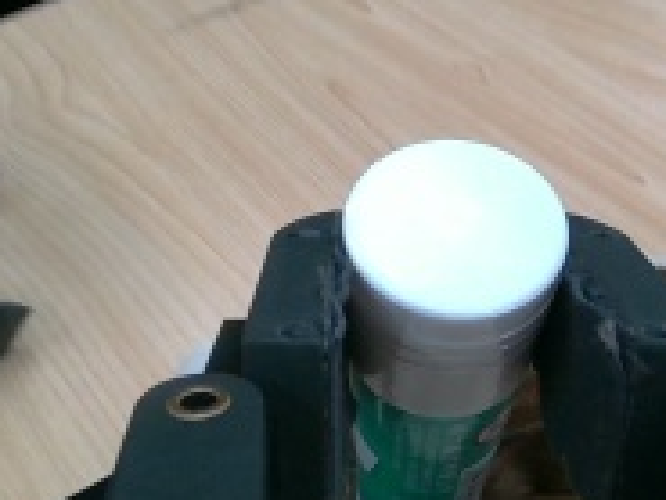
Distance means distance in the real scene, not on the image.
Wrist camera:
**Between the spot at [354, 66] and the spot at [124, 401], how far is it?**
Around 0.197 metres.

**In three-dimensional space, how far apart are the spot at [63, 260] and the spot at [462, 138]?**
Around 0.175 metres.

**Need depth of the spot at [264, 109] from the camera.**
Around 0.366 metres.

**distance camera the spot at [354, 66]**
Around 0.383 metres.

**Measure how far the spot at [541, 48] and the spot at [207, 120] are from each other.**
Around 0.168 metres.

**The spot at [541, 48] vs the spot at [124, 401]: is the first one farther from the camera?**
Yes.

